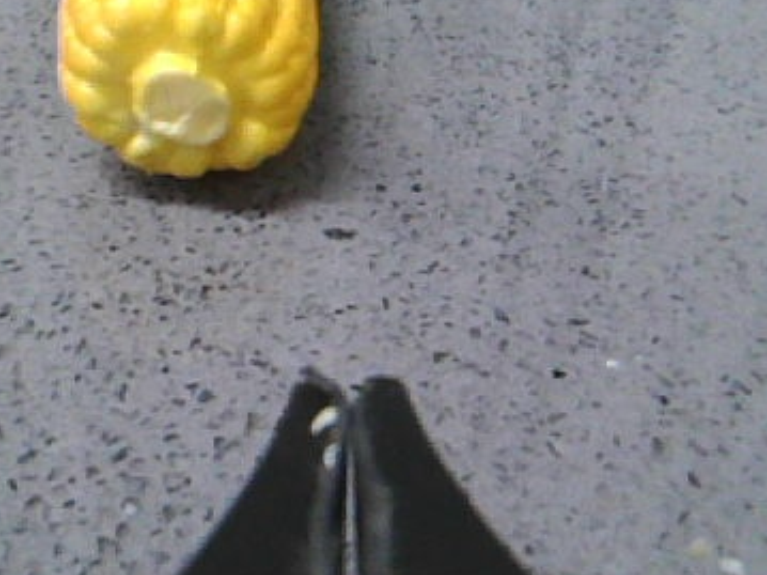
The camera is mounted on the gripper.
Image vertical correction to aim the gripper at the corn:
Up
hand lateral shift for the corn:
Left: 3 cm
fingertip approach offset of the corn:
8 cm
